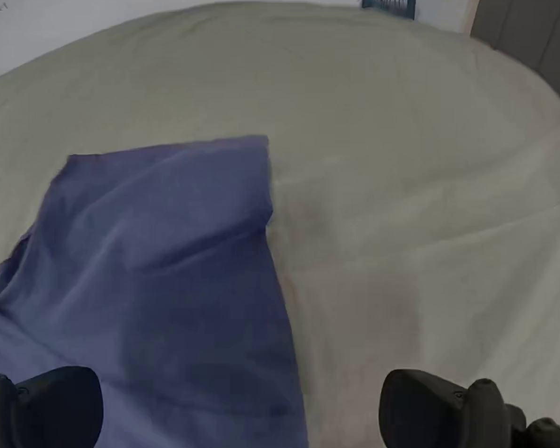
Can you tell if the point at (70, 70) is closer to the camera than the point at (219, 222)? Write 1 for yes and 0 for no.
0

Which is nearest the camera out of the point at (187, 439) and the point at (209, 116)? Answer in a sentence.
The point at (187, 439) is closer to the camera.

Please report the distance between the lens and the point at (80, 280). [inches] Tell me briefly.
Roughly 5.0 in.

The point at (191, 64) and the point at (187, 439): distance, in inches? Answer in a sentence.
The distance is about 14.3 in.

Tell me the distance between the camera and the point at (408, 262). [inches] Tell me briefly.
Estimated at 5.7 in.

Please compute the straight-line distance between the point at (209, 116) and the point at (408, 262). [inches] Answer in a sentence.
That's roughly 7.5 in.

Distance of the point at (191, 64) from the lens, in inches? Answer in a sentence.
It's about 11.2 in away.

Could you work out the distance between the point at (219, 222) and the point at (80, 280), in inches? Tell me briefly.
About 3.6 in apart.

